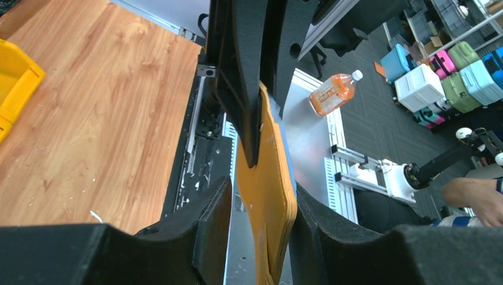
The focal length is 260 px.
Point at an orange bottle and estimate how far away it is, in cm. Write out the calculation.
Pixel: (334, 93)
Endpoints: (313, 108), (361, 72)
Size in pixels = √((361 - 313)² + (108 - 72)²) = 60 px
Physical size ≈ 20.3 cm
Distance = focal length × physical size / size in pixels = 260 × 20.3 / 60 = 88.0 cm
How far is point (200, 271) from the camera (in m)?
0.07
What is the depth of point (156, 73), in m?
0.66
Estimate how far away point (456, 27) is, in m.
3.56
